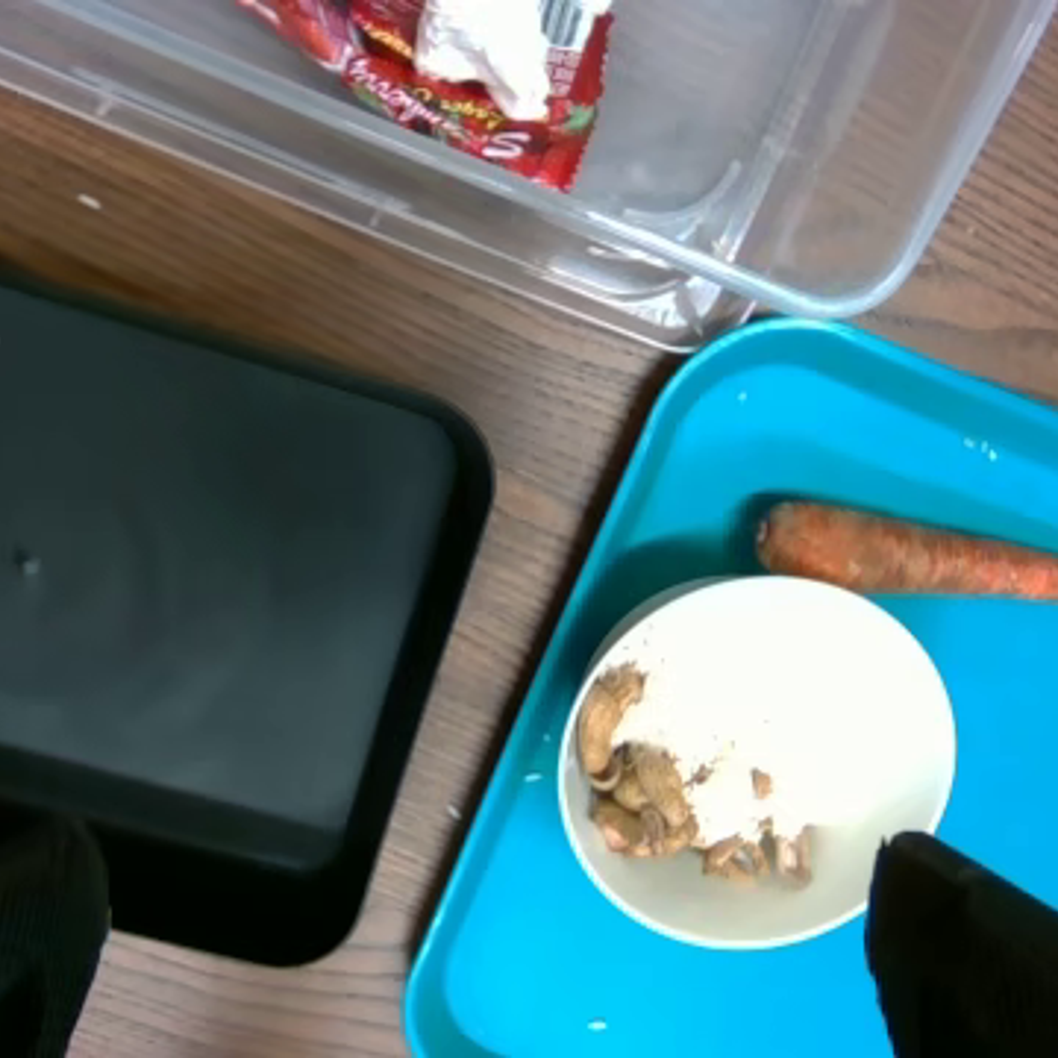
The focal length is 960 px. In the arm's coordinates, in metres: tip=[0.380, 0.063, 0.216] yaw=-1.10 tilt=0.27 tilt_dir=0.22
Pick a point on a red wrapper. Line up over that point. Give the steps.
Red wrapper: at (542, 136)
Where the gripper would land: (440, 506)
Offset right in the image ~ 0.026 m
Offset up in the image ~ 0.107 m
Image right, in the arm's axes = (cos(yaw), sin(yaw)) = (cos(-1.10), sin(-1.10)) = (0.454, -0.891)
Image up, in the arm's axes = (-sin(yaw), cos(yaw)) = (0.891, 0.454)
Move = offset right * image right + offset up * image up = 0.026 * (0.454, -0.891) + 0.107 * (0.891, 0.454) = (0.107, 0.025) m
Goal = tip + move = (0.380, 0.063) + (0.107, 0.025) = (0.487, 0.088) m
Distance to move = sqrt(0.107**2 + 0.025**2) = 0.110 m
Lined up already (within 0.02 m)? 0.110 >= 0.02, so no
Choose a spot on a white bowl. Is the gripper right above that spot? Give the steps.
White bowl: at (759, 633)
Where the gripper would land: (440, 506)
Offset right in the image ~ 0.100 m
Offset up in the image ~ -0.037 m
Image right, in the arm's axes = (cos(yaw), sin(yaw)) = (cos(-1.10), sin(-1.10)) = (0.454, -0.891)
Image up, in the arm's axes = (-sin(yaw), cos(yaw)) = (0.891, 0.454)
Move = offset right * image right + offset up * image up = 0.100 * (0.454, -0.891) + (-0.037) * (0.891, 0.454) = (0.012, -0.106) m
Goal = tip + move = (0.380, 0.063) + (0.012, -0.106) = (0.392, -0.043) m
Distance to move = sqrt(0.012**2 + (-0.106)**2) = 0.107 m
Lined up (within 0.02 m)? 0.107 >= 0.02, so no
